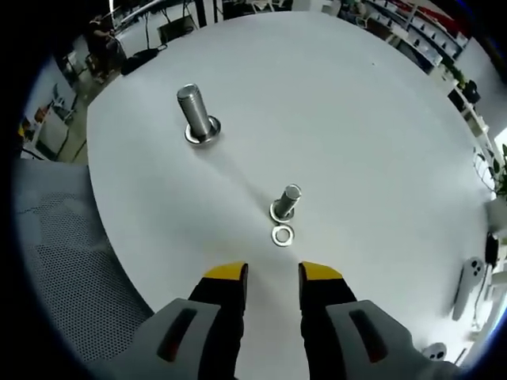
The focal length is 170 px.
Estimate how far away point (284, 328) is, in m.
0.11
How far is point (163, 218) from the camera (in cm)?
13.5
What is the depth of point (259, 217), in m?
0.14
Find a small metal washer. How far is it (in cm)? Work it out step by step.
Pixel: (277, 229)
Endpoints: (272, 235), (293, 235)
Span in the image = 293 - 272 = 21 px
Real span ≈ 1.8 cm
Depth = focal length · real span / span in the image = 170 · 1.8 / 21 = 14.6 cm
